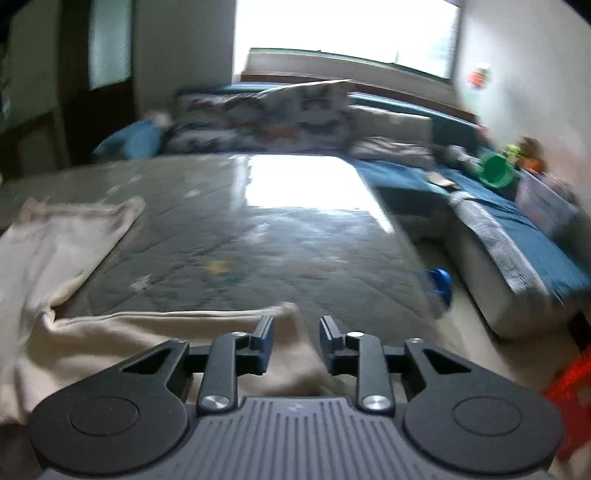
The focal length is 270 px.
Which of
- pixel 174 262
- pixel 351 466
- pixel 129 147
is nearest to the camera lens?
pixel 351 466

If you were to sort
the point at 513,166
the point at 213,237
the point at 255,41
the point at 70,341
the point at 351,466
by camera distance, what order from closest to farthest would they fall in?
the point at 351,466, the point at 70,341, the point at 213,237, the point at 513,166, the point at 255,41

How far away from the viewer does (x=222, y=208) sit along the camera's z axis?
1.131ft

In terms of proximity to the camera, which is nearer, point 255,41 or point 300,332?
point 300,332

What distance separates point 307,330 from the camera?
0.688 ft

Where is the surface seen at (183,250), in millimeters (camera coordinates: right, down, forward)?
(-118, -6, 275)

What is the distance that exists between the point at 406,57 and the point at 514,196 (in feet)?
5.82

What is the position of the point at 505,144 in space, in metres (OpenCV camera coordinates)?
(1.667, -0.887, 1.559)

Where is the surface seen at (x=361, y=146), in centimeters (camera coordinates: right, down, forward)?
(41.2, -68.8, 158.5)

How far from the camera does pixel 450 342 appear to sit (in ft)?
0.68

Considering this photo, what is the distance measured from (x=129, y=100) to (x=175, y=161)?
6.579 ft

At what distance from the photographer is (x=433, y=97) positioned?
216.8 cm

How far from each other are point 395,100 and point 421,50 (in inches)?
38.38

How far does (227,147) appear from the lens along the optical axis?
1.47 m

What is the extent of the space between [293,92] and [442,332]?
1.70 meters

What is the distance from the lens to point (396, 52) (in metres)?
2.02

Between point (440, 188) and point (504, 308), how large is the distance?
0.75 m

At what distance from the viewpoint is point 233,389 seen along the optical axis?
63 millimetres

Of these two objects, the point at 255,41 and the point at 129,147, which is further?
the point at 255,41

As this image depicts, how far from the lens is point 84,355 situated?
155 mm

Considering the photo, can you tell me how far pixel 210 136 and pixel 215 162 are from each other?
117.8 centimetres

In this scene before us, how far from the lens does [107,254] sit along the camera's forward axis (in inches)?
10.07
